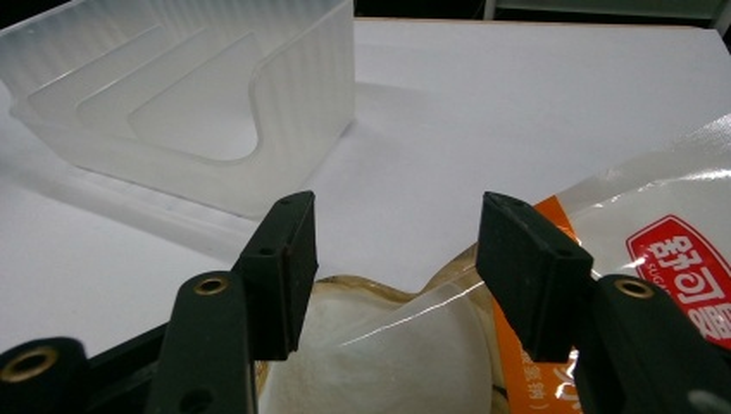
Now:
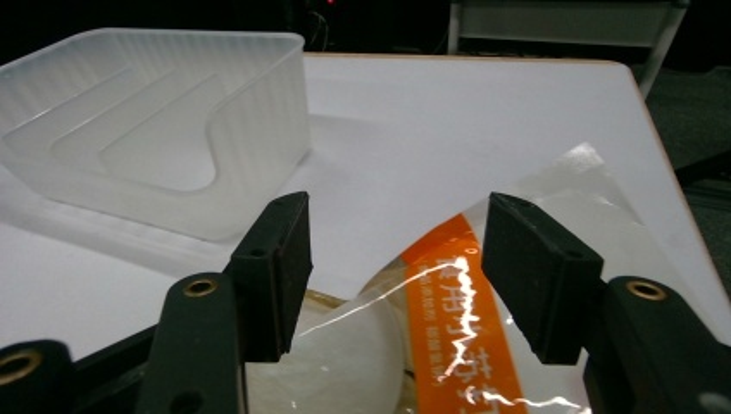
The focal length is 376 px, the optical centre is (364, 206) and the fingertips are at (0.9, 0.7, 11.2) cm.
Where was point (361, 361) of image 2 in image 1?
[439, 372]
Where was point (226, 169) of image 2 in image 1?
[269, 138]
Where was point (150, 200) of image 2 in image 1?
[184, 171]
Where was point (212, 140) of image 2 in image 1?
[256, 104]
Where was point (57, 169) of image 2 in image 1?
[84, 134]
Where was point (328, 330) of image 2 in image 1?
[398, 331]
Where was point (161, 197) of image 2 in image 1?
[196, 167]
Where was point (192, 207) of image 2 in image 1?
[230, 180]
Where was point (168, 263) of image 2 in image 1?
[200, 239]
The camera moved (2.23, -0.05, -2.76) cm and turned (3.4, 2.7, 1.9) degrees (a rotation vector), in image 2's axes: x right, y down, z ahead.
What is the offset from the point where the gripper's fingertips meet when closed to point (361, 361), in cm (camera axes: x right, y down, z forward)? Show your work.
In image 1: (439, 372)
Lens distortion: small
Without the rotation = (439, 372) rotated by (-3.4, -2.7, -1.9) degrees = (429, 395)
Disparity in x = 429 − 361 = 68 px
Pixels from centre = 429 − 364 = 65 px
Depth = (focal length × move right − pixels from centre × move ahead) / disparity = (376 × 2.23 − 65 × (-2.76)) / 68 = (838.48 − (-179.4)) / 68 = 1017.88 / 68 = 15.0 cm
Right of the camera = (x − centre x) × depth / focal length = (361 − 364) × 15.0 / 376 = -0.1 cm
Down from the camera = (y − centre y) × depth / focal length = (361 − 206) × 15.0 / 376 = 6.2 cm
Offset = (right, down, depth) − fingertips = (-0.1, 6.2, 15.0) − (0.9, 0.7, 11.2) = (-1.0, 5.5, 3.8) cm
Would the fingertips close on that exact spot? no
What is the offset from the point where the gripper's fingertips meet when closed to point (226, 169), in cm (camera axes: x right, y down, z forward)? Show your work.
In image 1: (269, 138)
Lens distortion: small
Without the rotation = (269, 138) rotated by (-3.4, -2.7, -1.9) degrees = (249, 164)
Disparity in x = 249 − 226 = 23 px
Pixels from centre = 249 − 364 = -115 px
Depth = (focal length × move right − pixels from centre × move ahead) / disparity = (376 × 2.23 − (-115) × (-2.76)) / 23 = (838.48 − 317.4) / 23 = 521.08 / 23 = 22.7 cm
Right of the camera = (x − centre x) × depth / focal length = (226 − 364) × 22.7 / 376 = -8.3 cm
Down from the camera = (y − centre y) × depth / focal length = (169 − 206) × 22.7 / 376 = -2.2 cm
Offset = (right, down, depth) − fingertips = (-8.3, -2.2, 22.7) − (0.9, 0.7, 11.2) = (-9.2, -2.9, 11.5) cm
Would the fingertips close on that exact spot? no
